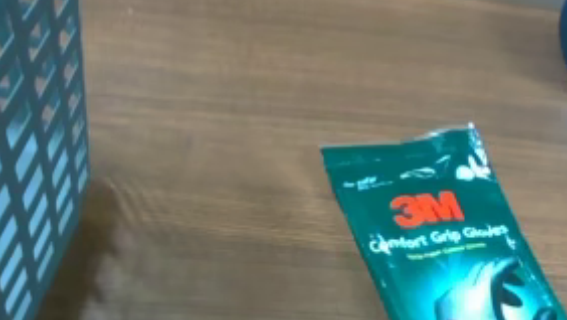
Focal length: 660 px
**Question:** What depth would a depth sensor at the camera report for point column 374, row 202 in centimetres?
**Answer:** Depth: 49.6 cm.

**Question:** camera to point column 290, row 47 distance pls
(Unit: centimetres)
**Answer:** 64.7 cm or so.

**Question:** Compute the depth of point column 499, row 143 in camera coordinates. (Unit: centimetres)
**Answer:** Maybe 57.6 cm.

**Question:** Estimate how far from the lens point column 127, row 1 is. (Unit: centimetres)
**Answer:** It's roughly 67.7 cm from the lens.

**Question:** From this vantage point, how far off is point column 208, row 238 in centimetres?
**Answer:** About 47.8 cm.

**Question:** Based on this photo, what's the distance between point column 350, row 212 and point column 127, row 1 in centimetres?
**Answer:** 33.8 cm

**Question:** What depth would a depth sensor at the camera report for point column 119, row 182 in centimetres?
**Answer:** 51.0 cm.

